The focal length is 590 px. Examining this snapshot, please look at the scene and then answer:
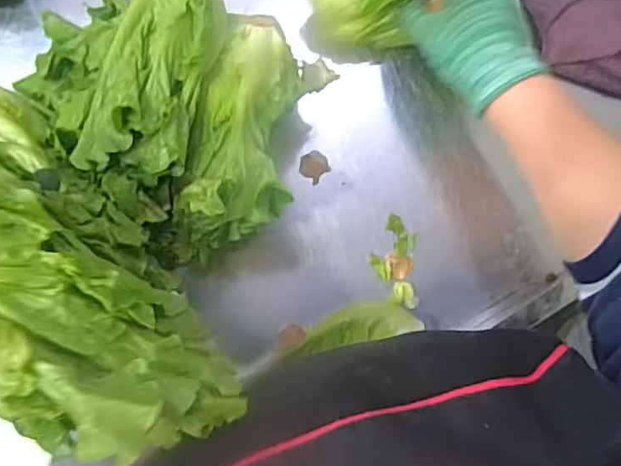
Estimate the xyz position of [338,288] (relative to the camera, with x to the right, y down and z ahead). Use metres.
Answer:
(0.024, 0.045, 0.486)

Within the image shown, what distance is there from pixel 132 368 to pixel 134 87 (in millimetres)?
194

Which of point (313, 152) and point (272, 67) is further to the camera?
point (313, 152)

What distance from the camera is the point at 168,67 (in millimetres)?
399

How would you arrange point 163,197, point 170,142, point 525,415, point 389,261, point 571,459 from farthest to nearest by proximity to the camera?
point 389,261 > point 163,197 > point 170,142 > point 525,415 > point 571,459

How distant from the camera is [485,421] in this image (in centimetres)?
25.3

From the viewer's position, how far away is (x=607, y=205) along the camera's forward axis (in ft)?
1.131

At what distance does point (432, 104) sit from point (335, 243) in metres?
0.144

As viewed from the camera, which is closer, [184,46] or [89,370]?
[89,370]

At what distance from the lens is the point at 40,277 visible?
10.55 inches

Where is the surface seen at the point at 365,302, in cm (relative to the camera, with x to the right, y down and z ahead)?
(4.6, 5.5, 48.1)

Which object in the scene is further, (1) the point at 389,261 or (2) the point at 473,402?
(1) the point at 389,261

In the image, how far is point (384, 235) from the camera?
0.491m

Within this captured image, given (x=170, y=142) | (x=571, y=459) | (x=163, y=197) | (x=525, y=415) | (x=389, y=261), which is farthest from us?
(x=389, y=261)

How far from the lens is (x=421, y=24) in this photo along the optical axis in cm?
41.1

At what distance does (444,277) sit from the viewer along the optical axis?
0.500m

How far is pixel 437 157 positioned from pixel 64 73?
0.983 ft

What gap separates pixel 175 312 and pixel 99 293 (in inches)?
2.10

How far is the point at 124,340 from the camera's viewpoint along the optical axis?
27.8 cm

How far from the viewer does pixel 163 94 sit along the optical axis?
390 millimetres

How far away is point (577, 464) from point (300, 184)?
31.3cm

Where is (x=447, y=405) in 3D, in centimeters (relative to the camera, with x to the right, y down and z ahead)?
(6.2, 7.6, 26.4)

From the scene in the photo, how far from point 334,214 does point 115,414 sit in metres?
0.281
